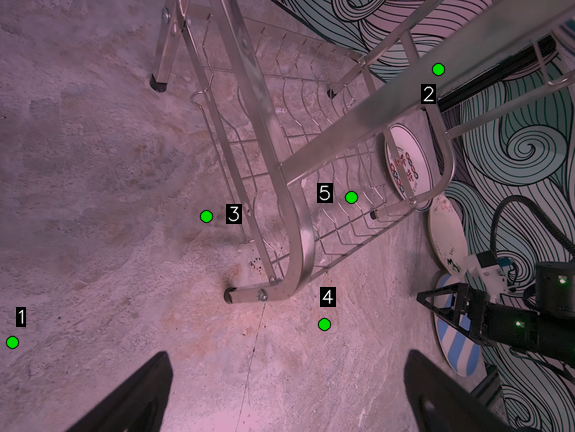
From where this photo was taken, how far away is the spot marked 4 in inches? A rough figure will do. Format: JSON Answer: {"answer_in": 13}
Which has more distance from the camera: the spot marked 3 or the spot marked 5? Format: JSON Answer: {"answer": "spot marked 5"}
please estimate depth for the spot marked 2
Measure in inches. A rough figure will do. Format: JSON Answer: {"answer_in": 3}
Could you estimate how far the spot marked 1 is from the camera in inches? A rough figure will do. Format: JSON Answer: {"answer_in": 6}
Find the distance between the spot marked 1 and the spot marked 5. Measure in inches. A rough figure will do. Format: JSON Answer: {"answer_in": 16}
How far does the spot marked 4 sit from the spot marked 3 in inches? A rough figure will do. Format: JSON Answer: {"answer_in": 8}
